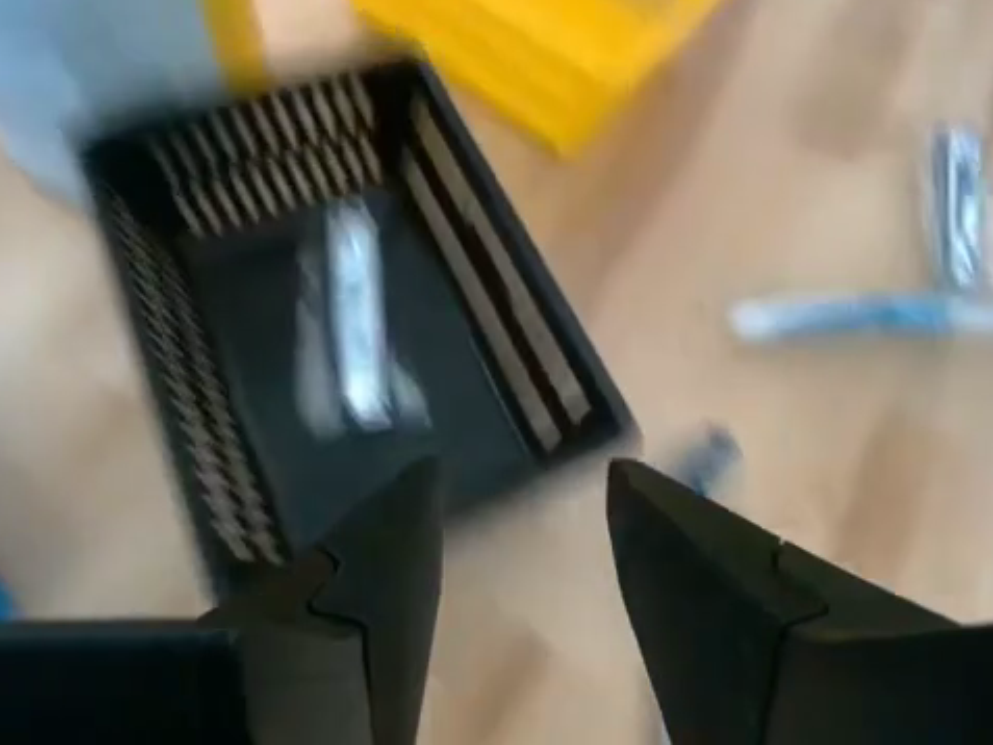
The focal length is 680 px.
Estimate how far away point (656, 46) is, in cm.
22.9
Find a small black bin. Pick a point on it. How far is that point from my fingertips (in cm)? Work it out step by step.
Where the fingertips would meet: pixel (530, 494), depth: about 11.0 cm
Small black bin: pixel (219, 180), depth: about 23.1 cm
Forward = object depth - fingertip depth = 23.1 - 11.0 = 12.1 cm
Right of the fingertips: about -9.5 cm
Down from the fingertips: about -8.7 cm
Total distance = sqrt(forward^2 + right^2 + down^2) = sqrt(12.1^2 + (-9.5)^2 + (-8.7)^2) = 17.7 cm
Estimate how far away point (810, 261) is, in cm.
26.9
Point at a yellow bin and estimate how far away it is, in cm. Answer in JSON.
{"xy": [552, 55], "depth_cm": 23.4}
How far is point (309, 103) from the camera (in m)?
0.22
